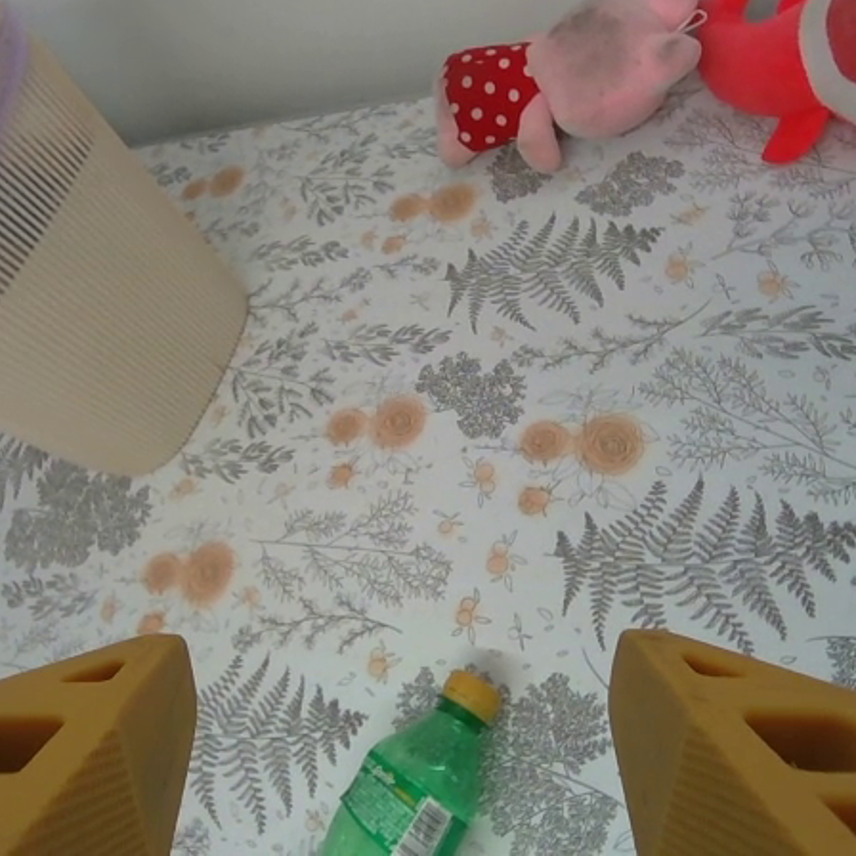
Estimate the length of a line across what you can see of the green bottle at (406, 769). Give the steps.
Physical span ≈ 5.8 cm
Endpoints: (368, 751), (476, 802)
Span in the image = √((476 − 368)² + (802 − 751)²) = 119 px
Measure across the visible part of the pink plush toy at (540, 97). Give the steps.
Physical span ≈ 19.4 cm
Endpoints: (437, 139), (691, 37)
Span in the image = √((691 − 437)² + (139 − 37)²) = 274 px
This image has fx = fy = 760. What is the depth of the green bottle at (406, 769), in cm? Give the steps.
Distance = focal length × physical span / span in the image = 760 × 5.8 / 119 = 37.0 cm
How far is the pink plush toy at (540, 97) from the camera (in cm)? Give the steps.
Distance = focal length × physical span / span in the image = 760 × 19.4 / 274 = 53.8 cm
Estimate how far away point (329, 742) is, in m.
0.44
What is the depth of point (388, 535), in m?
0.49
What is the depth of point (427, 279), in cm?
57.8
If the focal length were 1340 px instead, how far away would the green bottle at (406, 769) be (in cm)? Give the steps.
Distance = focal length × physical span / span in the image = 1340 × 5.8 / 119 = 65.3 cm
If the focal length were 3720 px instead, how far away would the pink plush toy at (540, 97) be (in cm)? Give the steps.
Distance = focal length × physical span / span in the image = 3720 × 19.4 / 274 = 263.4 cm
